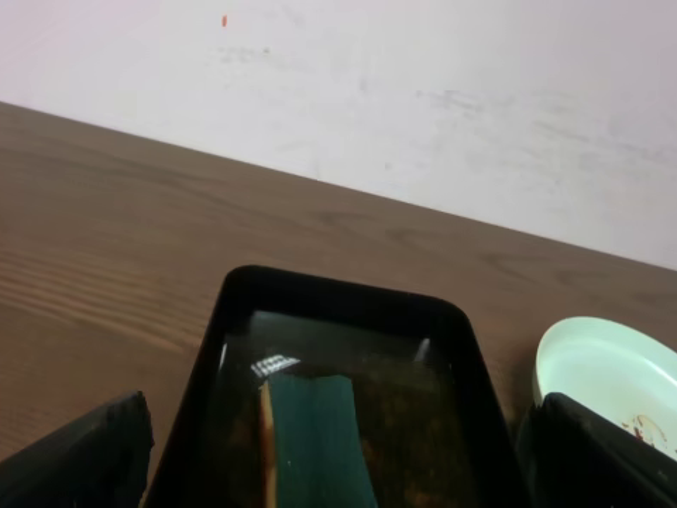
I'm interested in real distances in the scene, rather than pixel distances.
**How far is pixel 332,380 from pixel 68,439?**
22.2 cm

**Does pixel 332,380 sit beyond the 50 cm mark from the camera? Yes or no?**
No

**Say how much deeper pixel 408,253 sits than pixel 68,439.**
43.9 cm

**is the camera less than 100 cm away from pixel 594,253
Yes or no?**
Yes

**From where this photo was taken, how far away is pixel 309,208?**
55.0 cm

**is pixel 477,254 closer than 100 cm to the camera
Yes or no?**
Yes

